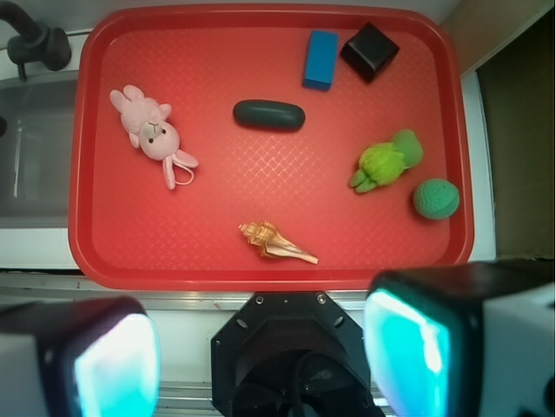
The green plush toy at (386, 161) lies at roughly 26.4 cm from the camera.
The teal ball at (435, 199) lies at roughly 26.3 cm from the camera.
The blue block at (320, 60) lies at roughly 28.9 cm from the camera.
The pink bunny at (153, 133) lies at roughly 25.7 cm from the camera.
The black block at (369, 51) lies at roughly 28.3 cm from the camera.
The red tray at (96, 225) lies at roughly 28.7 cm from the camera.
